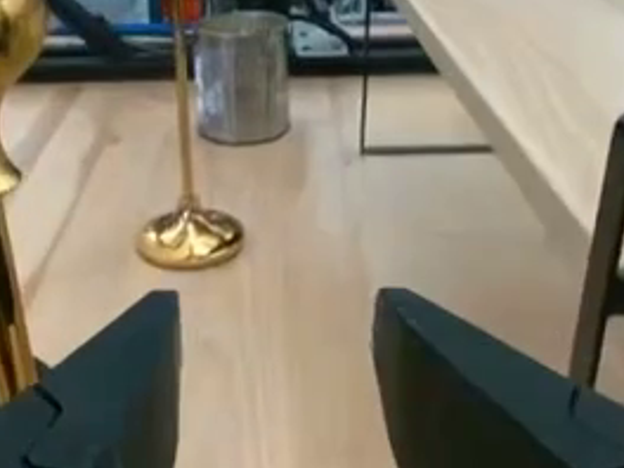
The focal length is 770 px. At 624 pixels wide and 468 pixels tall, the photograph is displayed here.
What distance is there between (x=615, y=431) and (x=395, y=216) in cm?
43.7

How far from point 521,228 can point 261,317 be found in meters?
0.184

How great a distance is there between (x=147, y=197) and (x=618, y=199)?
1.296 feet

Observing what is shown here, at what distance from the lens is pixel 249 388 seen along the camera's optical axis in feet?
1.174

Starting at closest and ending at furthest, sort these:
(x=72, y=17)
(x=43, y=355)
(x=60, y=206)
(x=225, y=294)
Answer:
(x=43, y=355) → (x=225, y=294) → (x=60, y=206) → (x=72, y=17)

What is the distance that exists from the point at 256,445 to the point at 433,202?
0.811 feet

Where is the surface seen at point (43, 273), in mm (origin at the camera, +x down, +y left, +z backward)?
(23, 158, -435)

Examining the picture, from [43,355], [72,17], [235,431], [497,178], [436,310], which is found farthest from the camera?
[72,17]

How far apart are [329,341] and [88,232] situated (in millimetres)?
182

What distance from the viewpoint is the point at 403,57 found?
2.456 ft

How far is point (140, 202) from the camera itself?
1.691 feet

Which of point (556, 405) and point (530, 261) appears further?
point (530, 261)

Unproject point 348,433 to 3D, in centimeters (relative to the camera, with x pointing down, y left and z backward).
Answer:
(8.5, -1.4, -33.8)

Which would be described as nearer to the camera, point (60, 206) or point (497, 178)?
point (60, 206)

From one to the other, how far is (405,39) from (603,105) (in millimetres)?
546

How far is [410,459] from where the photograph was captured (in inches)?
3.79

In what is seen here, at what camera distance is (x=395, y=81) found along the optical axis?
2.408ft

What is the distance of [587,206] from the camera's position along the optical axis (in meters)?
0.205

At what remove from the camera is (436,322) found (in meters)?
0.095

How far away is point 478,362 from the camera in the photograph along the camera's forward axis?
8.4 cm

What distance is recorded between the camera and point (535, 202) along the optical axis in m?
0.222

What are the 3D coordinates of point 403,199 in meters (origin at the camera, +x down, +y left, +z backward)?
(-0.024, -0.059, -0.526)

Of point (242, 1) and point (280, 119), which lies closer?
point (280, 119)
